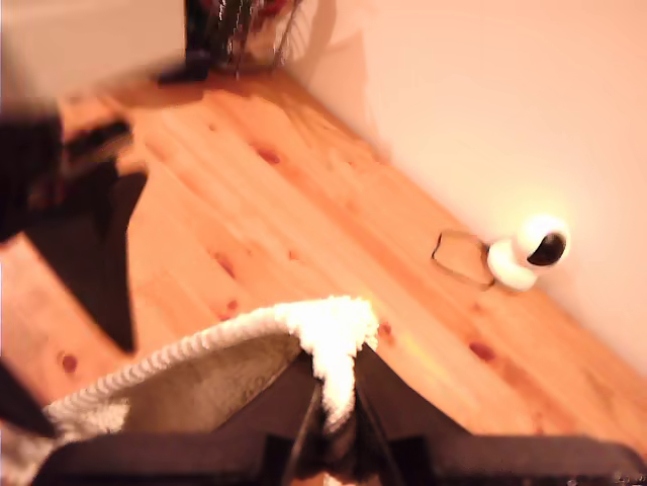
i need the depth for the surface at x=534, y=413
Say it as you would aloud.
twenty-three inches
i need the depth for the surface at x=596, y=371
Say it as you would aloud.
twenty-seven inches
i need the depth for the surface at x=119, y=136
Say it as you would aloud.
nine inches
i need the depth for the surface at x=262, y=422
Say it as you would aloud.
three inches
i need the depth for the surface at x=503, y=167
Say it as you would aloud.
twenty-nine inches
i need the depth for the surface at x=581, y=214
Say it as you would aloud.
twenty-seven inches
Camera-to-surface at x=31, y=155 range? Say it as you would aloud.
six inches
